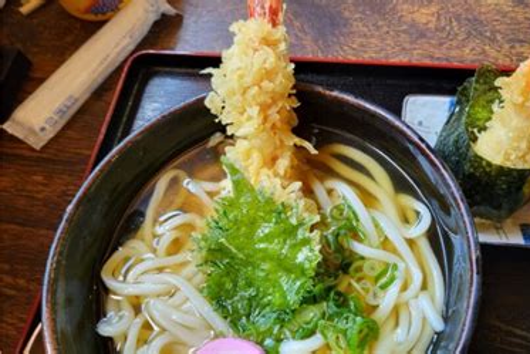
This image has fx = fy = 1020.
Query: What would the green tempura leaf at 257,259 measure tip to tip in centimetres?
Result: 9.8cm
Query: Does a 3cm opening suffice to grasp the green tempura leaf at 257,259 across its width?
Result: No
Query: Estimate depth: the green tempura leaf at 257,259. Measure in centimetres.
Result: 56.0cm
